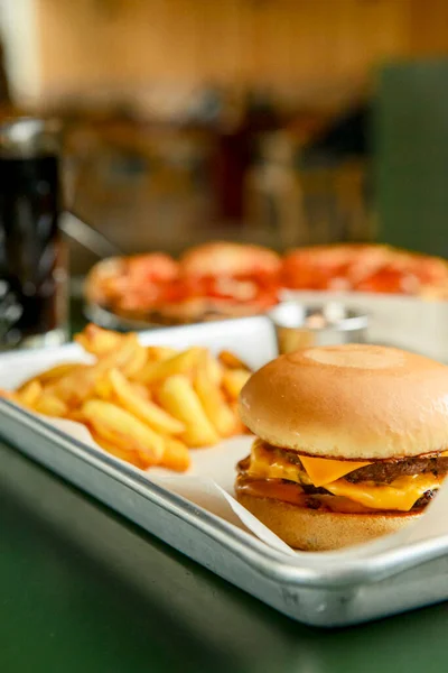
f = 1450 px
Q1. Need to know the nearer one: the metal cup or the spot at x=394, y=559.
A1. The spot at x=394, y=559.

Q2. please estimate depth for the spot at x=109, y=498
A2. Around 753 millimetres.

Q3. distance from camera to the burger bottom bun seen at x=322, y=523?
A3. Around 716 millimetres.

Q4. Where along the depth axis is the spot at x=101, y=429, counting from the camera?
A4. Around 810 millimetres.

Q5. Estimate the true distance between the metal cup seen at x=317, y=325 and the burger bottom bun seen at x=322, y=523.
A5. Around 294 millimetres.

Q6. What's the depth to the spot at x=112, y=322?
A6. Around 1167 millimetres.

Q7. Judging from the image, how far is the spot at x=101, y=429 from the spot at x=109, y=498?
A7. Around 67 millimetres.

